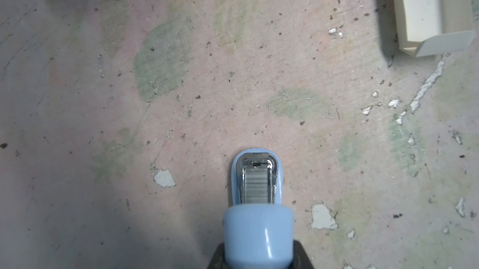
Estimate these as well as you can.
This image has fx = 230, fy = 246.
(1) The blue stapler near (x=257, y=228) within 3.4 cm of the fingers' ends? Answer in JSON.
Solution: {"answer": true}
